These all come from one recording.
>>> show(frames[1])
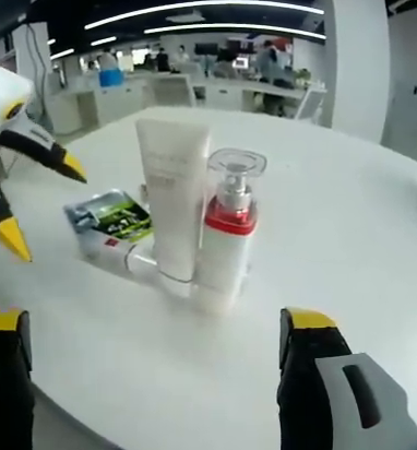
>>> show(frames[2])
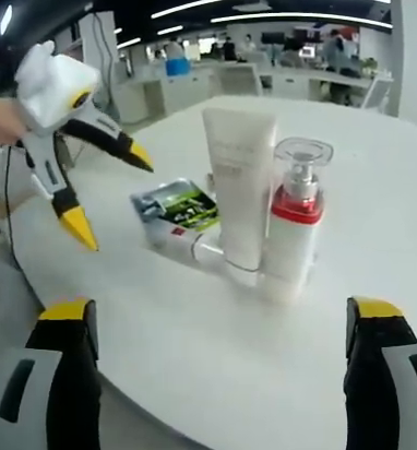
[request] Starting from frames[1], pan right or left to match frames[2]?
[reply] left
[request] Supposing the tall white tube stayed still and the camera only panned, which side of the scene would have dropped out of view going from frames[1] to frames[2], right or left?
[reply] right
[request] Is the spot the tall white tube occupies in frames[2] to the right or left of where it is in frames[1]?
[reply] right
